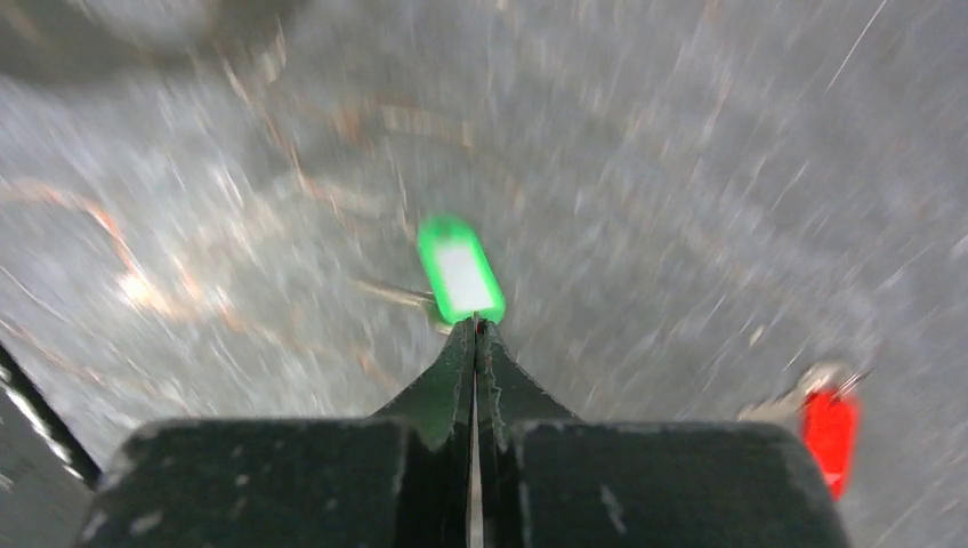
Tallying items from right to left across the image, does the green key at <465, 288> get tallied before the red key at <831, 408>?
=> no
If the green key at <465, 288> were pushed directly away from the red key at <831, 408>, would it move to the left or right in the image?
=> left
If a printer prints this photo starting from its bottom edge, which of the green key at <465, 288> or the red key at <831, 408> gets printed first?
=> the red key
